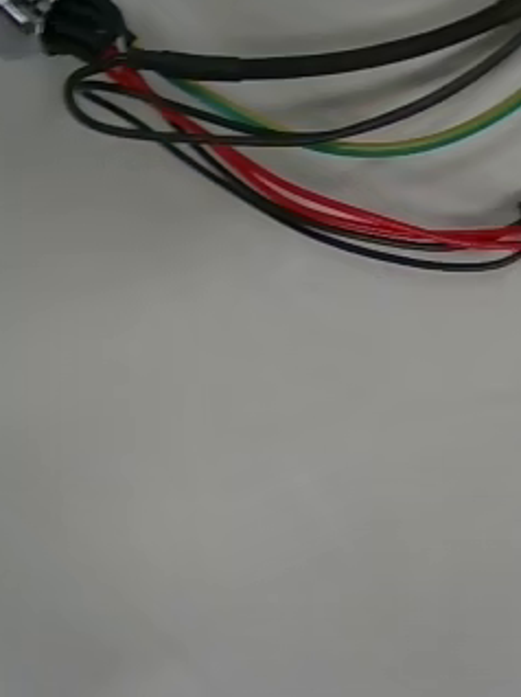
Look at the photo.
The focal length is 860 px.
From the camera, how far is the point at column 316, row 435?
Answer:
27.2 centimetres
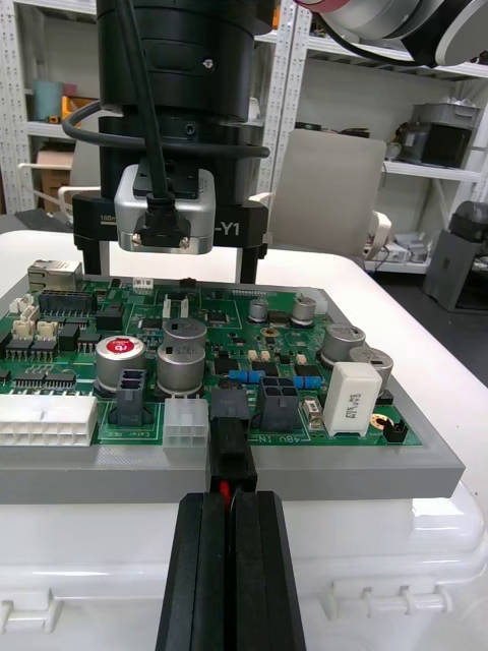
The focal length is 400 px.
From the camera, how far is the point at column 248, row 522?
Answer:
9.2 centimetres
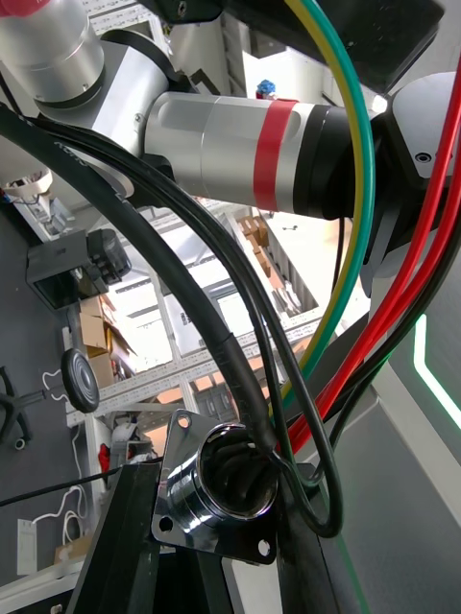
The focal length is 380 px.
From the camera, how far is the point at column 297, row 69?
Answer:
265.1 centimetres
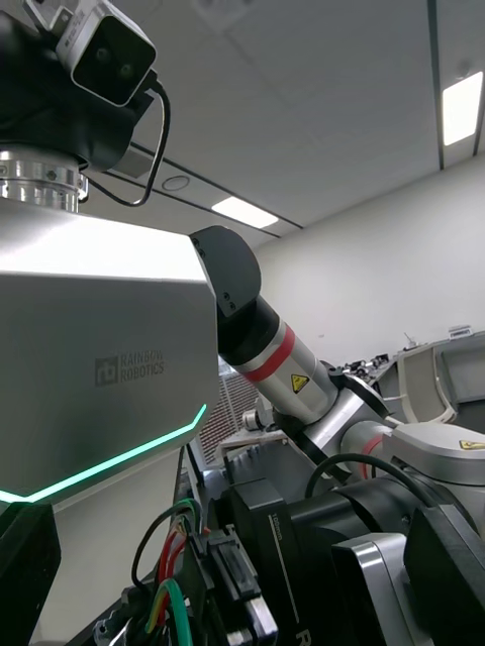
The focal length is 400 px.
From the camera, how far is the point at column 335, row 176?
Answer:
431.1 centimetres
